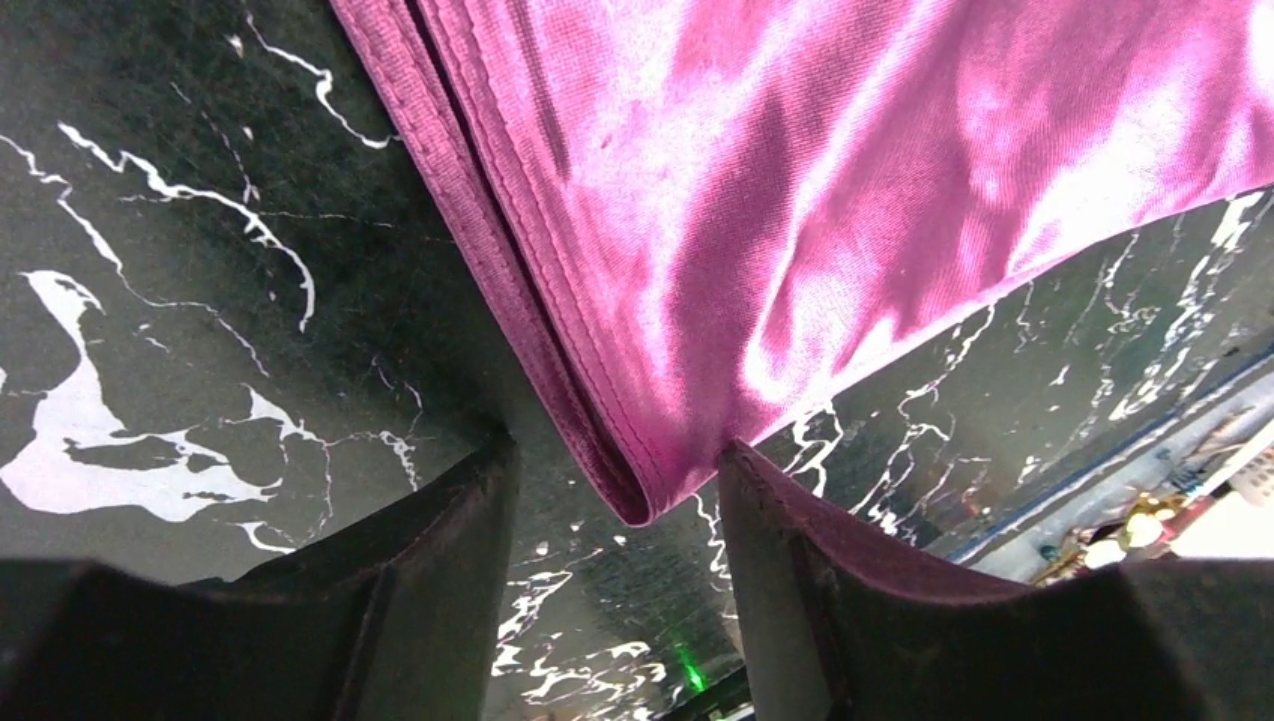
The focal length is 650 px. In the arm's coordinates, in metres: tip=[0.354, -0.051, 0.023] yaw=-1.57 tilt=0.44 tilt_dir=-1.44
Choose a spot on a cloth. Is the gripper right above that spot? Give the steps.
Cloth: at (750, 181)
Going straight down, the gripper lands at: (614, 444)
Offset right in the picture ≈ 0.029 m
Offset up in the picture ≈ 0.059 m
Picture right, in the arm's axes = (cos(yaw), sin(yaw)) = (cos(-1.57), sin(-1.57)) = (0.001, -1.000)
Picture up, in the arm's axes = (-sin(yaw), cos(yaw)) = (1.000, 0.001)
Move = offset right × picture right + offset up × picture up = 0.029 × (0.001, -1.000) + 0.059 × (1.000, 0.001) = (0.059, -0.029) m
Goal = tip + move = (0.354, -0.051) + (0.059, -0.029) = (0.413, -0.080) m
Distance to move = √(0.059² + (-0.029)²) = 0.066 m
Lined up (within 0.02 m)? 0.066 ≥ 0.02, so no
